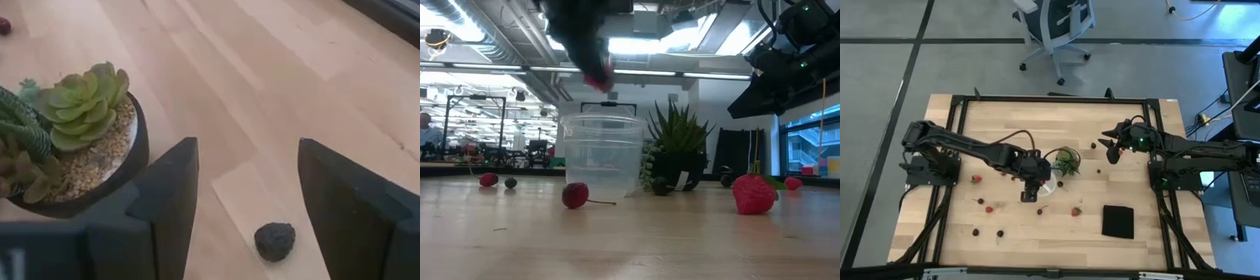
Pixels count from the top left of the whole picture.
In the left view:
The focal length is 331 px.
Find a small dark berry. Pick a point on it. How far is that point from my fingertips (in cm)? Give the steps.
Where the fingertips would meet: pixel (252, 159), depth ≈ 10.9 cm
Small dark berry: pixel (275, 240), depth ≈ 21.0 cm
Forward = object depth - fingertip depth = 21.0 - 10.9 = 10.1 cm
Right of the fingertips ≈ 2.4 cm
Down from the fingertips ≈ 6.9 cm
Distance = √(forward² + right² + down²) = √(10.1² + 2.4² + 6.9²) = 12.5 cm
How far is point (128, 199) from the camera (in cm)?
6.3
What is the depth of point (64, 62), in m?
0.364
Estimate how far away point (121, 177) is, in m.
0.208
